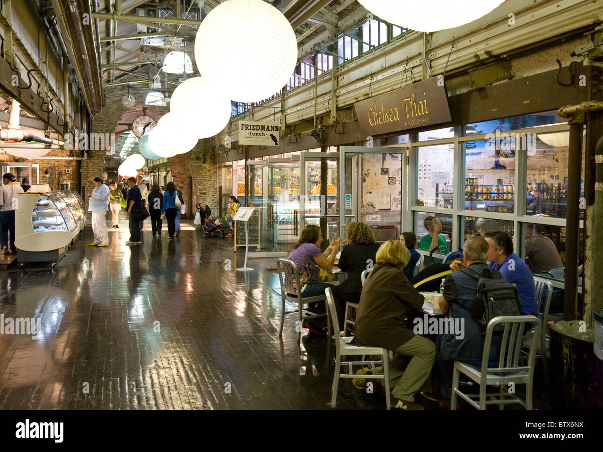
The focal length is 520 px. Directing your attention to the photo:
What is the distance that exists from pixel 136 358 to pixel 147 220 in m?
18.2

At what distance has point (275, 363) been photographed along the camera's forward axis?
4.69 metres

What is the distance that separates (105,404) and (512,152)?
4.75 m

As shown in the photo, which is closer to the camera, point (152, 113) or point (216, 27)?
point (216, 27)

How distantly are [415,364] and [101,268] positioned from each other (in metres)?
7.39

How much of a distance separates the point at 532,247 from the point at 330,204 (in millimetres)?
4918

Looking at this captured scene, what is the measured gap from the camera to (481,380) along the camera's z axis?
10.7ft

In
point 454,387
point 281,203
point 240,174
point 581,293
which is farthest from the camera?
point 240,174

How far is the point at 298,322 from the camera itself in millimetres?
5844

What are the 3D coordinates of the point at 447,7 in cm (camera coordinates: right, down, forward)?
(72, -107, 254)

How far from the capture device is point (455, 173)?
22.2 ft

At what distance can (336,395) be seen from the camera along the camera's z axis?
3.94m

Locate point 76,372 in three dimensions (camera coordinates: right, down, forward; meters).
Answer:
(-1.91, 1.25, 4.39)

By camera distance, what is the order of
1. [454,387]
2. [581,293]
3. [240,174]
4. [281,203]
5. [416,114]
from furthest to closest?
[240,174], [281,203], [416,114], [581,293], [454,387]

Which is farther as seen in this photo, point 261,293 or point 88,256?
point 88,256

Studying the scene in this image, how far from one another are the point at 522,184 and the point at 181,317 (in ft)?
13.8

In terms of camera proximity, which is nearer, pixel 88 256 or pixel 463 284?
pixel 463 284

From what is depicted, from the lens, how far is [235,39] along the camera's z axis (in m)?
3.51

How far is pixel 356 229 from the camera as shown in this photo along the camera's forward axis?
5.18 m

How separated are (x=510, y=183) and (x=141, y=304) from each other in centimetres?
484

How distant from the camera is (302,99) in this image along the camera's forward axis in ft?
37.1

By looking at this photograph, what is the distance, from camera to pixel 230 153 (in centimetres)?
1794
